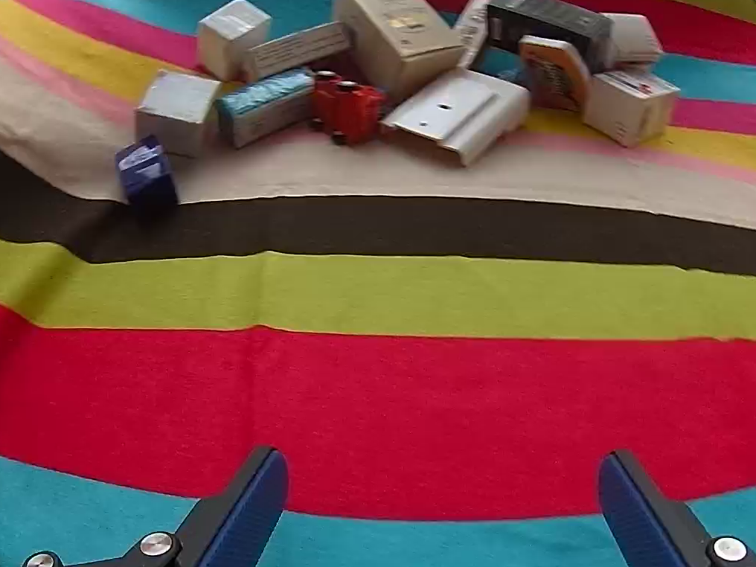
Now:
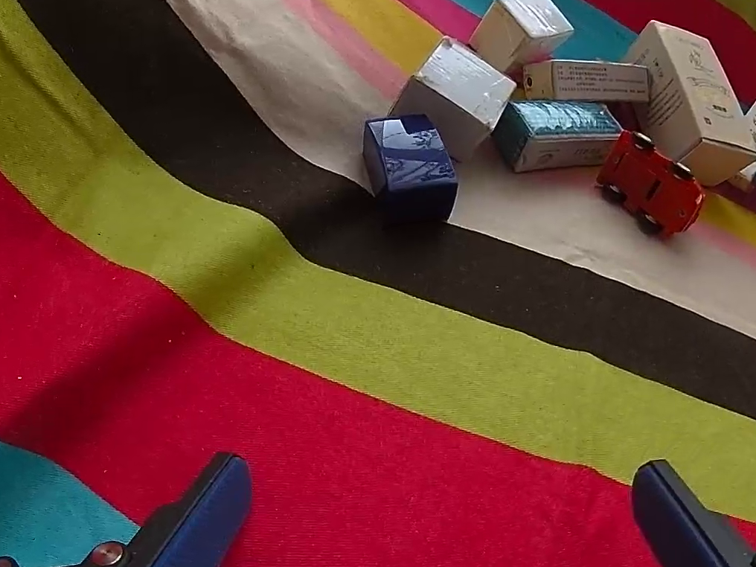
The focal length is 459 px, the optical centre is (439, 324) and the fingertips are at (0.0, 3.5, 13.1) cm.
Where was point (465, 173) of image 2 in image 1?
[199, 164]
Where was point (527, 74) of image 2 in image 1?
[244, 67]
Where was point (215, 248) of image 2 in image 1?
[26, 272]
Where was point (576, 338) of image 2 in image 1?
[263, 245]
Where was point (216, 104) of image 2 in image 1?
[14, 182]
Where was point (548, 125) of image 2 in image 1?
[248, 103]
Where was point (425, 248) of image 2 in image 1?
[163, 226]
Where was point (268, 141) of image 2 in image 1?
[54, 194]
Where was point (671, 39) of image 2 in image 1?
out of view
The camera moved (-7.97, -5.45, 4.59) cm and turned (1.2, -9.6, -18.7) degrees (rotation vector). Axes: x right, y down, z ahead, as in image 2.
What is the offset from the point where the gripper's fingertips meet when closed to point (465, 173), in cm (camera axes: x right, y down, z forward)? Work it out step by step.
In image 1: (199, 164)
Lens distortion: too large to triangulate
Depth by eye ≈ 21.4 cm
Right of the camera ≈ 1.3 cm
Down from the camera ≈ -7.3 cm
From the fingertips = (right, down, depth) - fingertips = (1.3, -7.3, 21.4) - (0.0, 3.5, 13.1) = (1.3, -10.8, 8.3) cm
Would the fingertips close on that exact spot? no
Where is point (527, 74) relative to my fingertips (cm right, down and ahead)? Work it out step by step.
In image 1: (244, 67)
Lens distortion: too large to triangulate
Depth by eye ≈ 22.8 cm
Right of the camera ≈ 5.0 cm
Down from the camera ≈ -14.1 cm
From the fingertips = (right, down, depth) - fingertips = (5.0, -14.1, 22.8) - (0.0, 3.5, 13.1) = (5.0, -17.6, 9.7) cm
Would the fingertips close on that exact spot? no
